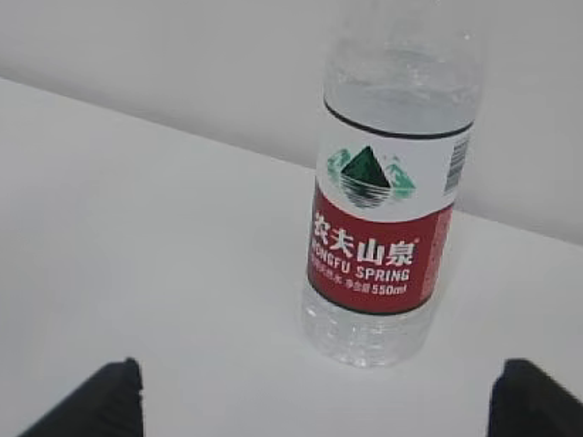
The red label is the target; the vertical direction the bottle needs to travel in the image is down.
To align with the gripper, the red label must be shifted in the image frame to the left.
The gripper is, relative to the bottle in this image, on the left.
